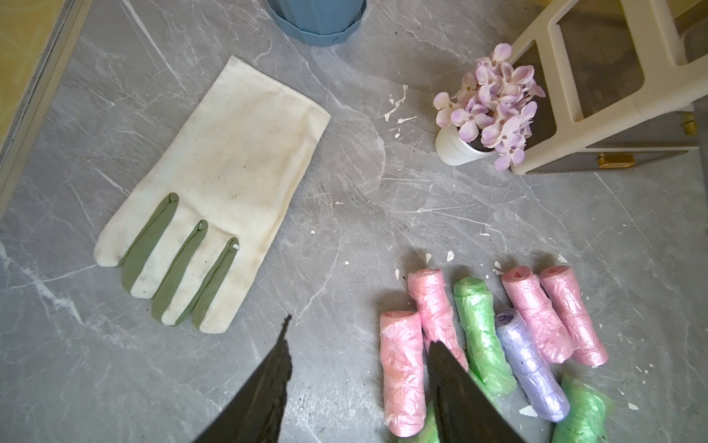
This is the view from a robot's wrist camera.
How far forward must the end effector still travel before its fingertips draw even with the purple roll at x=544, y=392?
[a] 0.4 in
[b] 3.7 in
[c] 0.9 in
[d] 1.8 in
b
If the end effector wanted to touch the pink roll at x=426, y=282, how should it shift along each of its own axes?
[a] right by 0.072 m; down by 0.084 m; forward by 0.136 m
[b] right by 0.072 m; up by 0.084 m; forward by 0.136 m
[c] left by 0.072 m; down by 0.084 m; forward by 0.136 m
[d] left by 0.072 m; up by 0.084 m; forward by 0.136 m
a
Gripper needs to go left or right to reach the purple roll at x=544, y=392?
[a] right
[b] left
a
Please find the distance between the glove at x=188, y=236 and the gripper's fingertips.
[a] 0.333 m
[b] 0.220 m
b
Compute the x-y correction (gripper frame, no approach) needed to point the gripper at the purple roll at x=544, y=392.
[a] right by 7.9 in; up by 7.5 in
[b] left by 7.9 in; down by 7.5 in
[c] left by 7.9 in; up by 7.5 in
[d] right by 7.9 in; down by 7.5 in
d
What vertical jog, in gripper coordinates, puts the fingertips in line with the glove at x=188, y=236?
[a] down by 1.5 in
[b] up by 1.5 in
a
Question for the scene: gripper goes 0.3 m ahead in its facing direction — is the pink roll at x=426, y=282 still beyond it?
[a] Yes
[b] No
b
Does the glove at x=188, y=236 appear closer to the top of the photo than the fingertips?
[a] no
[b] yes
b
